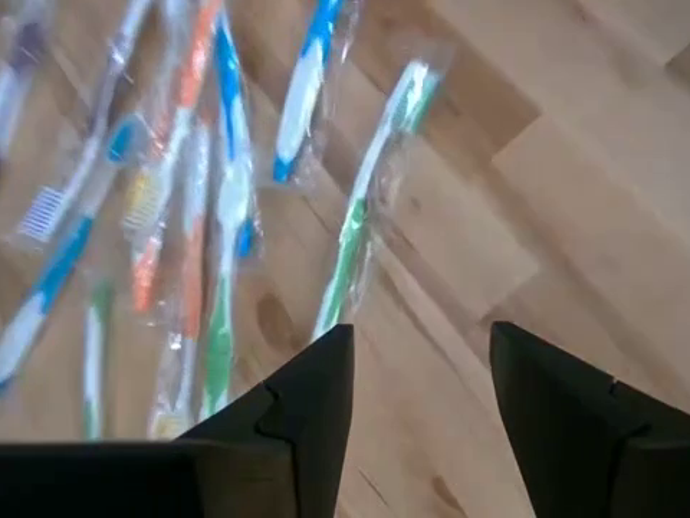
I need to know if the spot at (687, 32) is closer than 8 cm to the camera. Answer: No.
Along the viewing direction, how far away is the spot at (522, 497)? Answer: 17.2 cm.
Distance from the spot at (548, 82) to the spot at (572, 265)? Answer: 7.8 cm.
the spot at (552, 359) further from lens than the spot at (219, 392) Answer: No.
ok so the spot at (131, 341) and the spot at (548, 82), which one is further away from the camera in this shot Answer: The spot at (131, 341).
